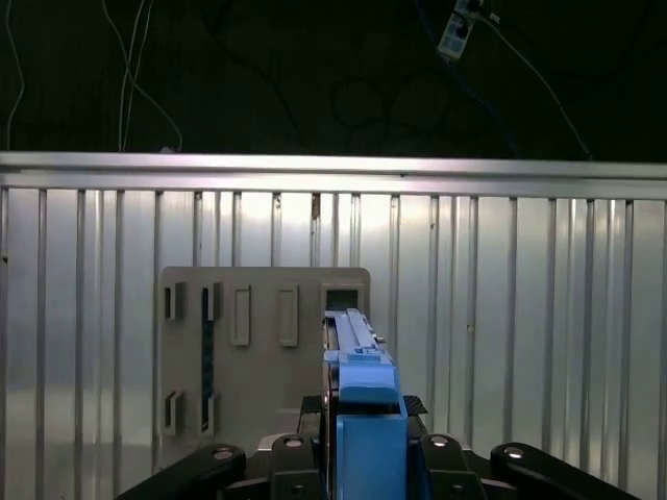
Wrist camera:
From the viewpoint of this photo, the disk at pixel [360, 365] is 136 mm away.
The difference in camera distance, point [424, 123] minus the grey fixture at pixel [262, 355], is 834 mm.
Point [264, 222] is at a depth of 418 mm.
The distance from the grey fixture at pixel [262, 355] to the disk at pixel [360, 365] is 289 mm.
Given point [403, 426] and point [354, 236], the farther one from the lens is point [354, 236].
